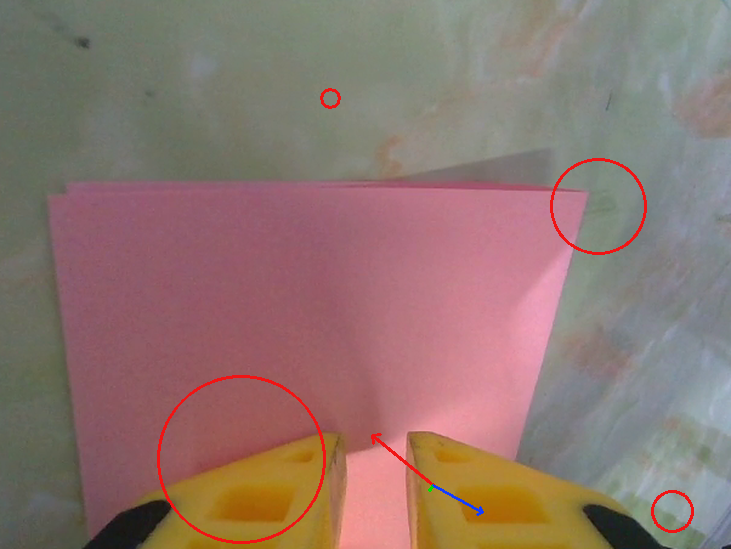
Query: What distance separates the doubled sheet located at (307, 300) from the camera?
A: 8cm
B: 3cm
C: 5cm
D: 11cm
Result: A
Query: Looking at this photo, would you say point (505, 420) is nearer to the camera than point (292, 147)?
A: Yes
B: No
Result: B
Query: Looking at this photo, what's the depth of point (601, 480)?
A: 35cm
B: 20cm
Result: B
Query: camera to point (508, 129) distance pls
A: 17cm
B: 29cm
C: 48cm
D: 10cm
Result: D
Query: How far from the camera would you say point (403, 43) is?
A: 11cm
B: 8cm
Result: B
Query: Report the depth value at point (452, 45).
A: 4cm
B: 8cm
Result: B
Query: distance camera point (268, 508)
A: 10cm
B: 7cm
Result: B
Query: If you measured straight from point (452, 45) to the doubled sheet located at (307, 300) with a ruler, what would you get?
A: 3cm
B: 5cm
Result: B
